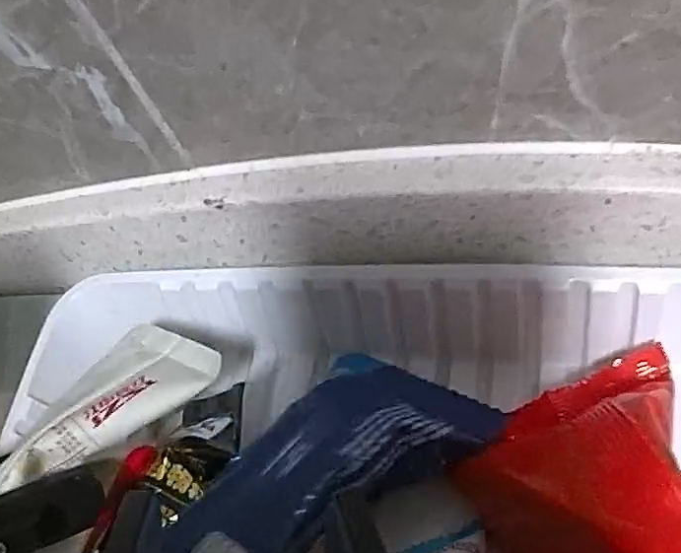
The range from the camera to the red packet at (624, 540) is 102 mm.
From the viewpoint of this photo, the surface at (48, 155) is 201 mm away.
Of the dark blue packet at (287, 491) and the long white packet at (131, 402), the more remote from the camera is the long white packet.
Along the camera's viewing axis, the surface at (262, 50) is 155 mm out.
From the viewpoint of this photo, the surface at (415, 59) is 150 mm away.
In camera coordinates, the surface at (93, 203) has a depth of 210 mm.
